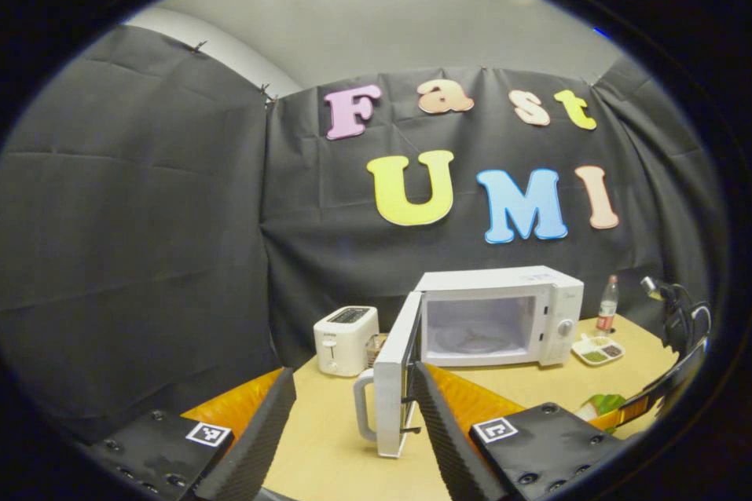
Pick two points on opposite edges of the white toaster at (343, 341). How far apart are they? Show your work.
True size ≈ 14.0 cm
Opposite edges: (315, 341), (367, 341)
Size in the image = 367 - 315 = 52 px
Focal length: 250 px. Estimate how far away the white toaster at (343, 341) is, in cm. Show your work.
Distance = focal length * true size / size in the image = 250 * 14.0 / 52 = 67.3 cm
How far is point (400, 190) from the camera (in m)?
0.939
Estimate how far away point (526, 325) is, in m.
0.528
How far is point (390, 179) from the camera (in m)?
0.950
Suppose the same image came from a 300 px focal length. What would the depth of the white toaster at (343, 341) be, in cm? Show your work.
Distance = focal length * true size / size in the image = 300 * 14.0 / 52 = 80.8 cm
